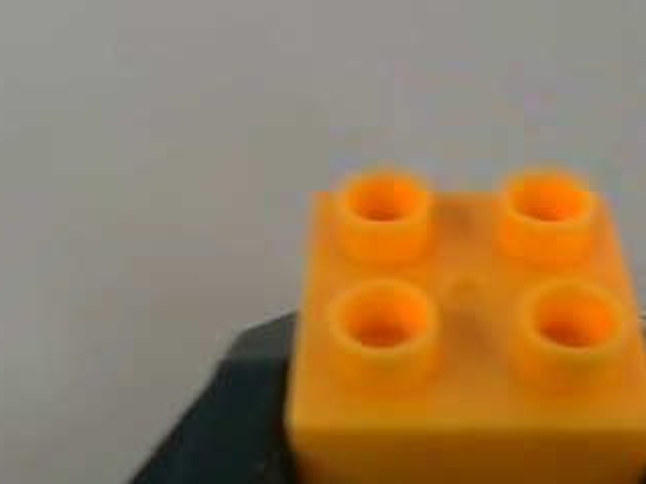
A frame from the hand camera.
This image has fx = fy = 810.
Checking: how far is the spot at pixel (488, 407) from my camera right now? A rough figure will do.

6 centimetres

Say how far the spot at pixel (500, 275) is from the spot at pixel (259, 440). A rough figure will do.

3 centimetres

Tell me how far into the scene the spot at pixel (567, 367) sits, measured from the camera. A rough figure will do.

6 centimetres

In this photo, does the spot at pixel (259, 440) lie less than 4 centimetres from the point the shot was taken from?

no

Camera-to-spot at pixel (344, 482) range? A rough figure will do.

7 centimetres

